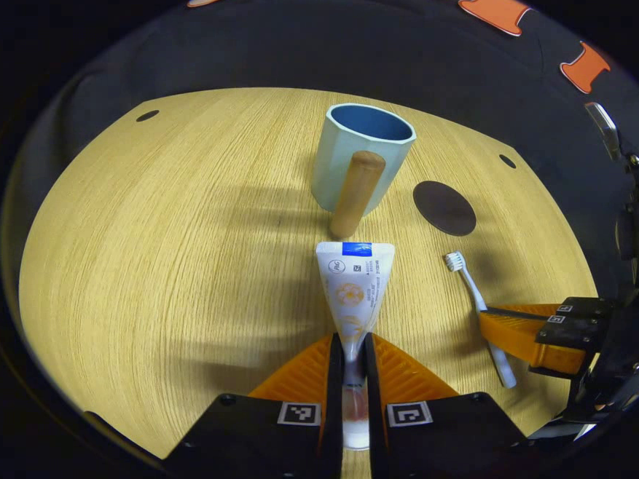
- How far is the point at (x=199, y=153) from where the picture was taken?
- I'd say 30.1 cm.
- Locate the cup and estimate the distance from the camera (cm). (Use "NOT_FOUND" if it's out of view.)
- (x=362, y=159), 15.5 cm
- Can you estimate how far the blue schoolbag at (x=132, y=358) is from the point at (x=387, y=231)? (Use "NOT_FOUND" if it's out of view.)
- NOT_FOUND
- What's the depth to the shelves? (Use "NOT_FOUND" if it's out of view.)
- NOT_FOUND
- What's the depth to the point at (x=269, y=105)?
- Looks like 39.4 cm.
